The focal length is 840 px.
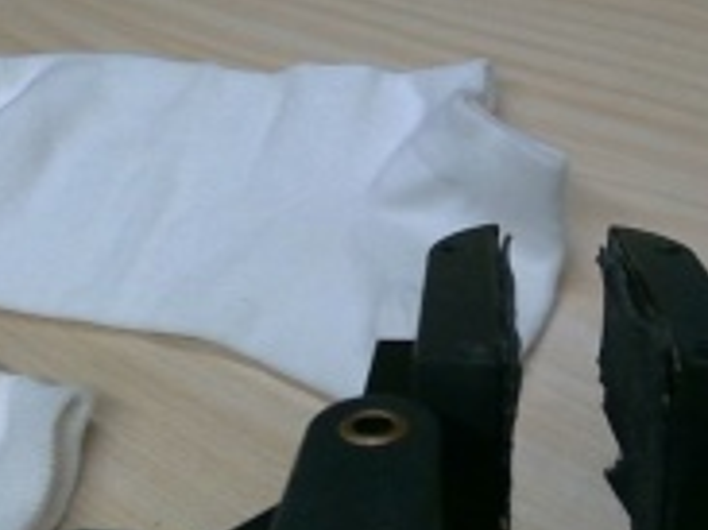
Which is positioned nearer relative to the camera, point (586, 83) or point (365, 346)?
point (365, 346)

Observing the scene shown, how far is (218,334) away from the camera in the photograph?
189mm

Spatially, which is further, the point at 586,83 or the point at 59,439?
the point at 586,83

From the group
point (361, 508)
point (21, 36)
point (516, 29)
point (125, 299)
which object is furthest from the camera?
point (21, 36)

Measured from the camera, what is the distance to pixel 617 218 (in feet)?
0.595

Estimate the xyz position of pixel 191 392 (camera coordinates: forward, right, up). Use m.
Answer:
(0.182, -0.033, -0.026)

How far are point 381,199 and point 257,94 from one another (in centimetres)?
5.5

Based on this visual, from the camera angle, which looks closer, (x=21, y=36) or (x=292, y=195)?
(x=292, y=195)

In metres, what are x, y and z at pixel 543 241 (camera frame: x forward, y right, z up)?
(0.181, 0.042, 0.005)

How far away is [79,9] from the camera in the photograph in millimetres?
272

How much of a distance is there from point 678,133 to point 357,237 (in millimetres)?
80

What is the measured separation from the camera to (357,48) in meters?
0.234

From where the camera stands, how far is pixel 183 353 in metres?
0.189

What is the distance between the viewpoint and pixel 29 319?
0.672ft

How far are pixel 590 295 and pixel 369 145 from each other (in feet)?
0.232

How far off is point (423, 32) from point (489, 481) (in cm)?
17.7

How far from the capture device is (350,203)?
0.202 m

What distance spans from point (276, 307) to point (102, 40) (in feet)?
0.389

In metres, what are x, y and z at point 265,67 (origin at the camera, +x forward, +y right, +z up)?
(0.237, -0.024, 0.055)

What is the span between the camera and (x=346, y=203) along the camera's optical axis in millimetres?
202

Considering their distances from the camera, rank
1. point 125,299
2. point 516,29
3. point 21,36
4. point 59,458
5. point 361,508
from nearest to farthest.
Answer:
point 361,508
point 59,458
point 125,299
point 516,29
point 21,36

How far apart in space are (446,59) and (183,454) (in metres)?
0.119

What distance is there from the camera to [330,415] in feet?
0.238
